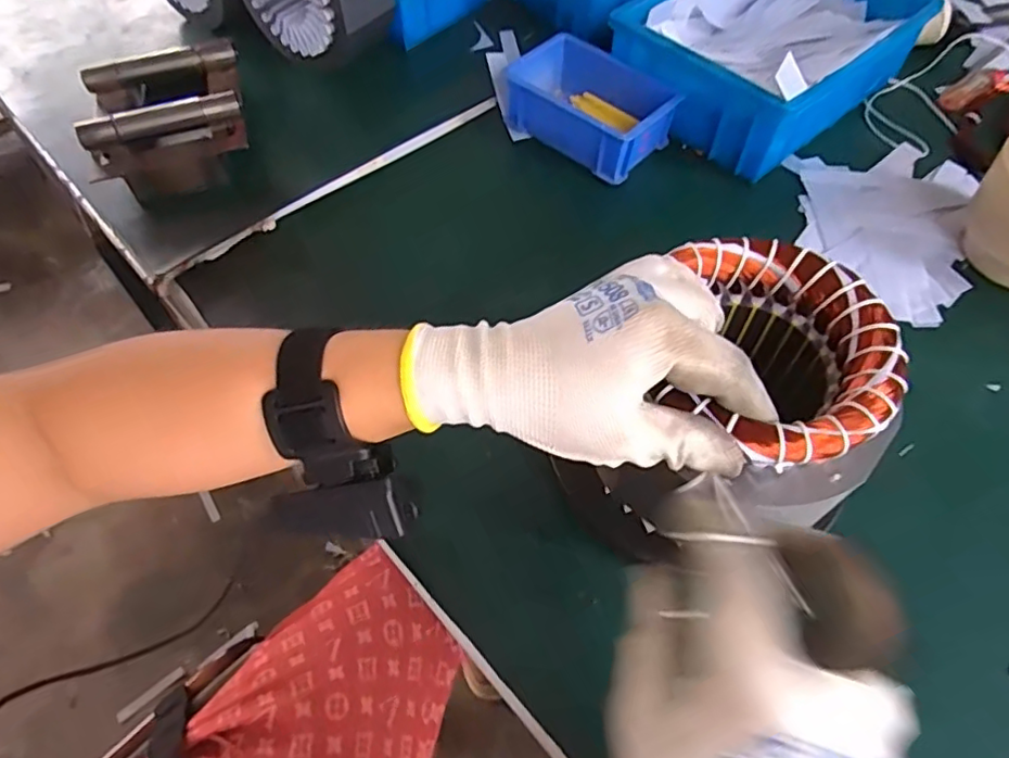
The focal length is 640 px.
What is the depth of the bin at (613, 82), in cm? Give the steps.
Opposite edges: (515, 60), (661, 148)
True size ≈ 15.9 cm
Size in pixels = sqrt((661 - 515)^2 + (148 - 60)^2) = 170 px
Distance = focal length * true size / size in pixels = 640 * 15.9 / 170 = 59.9 cm
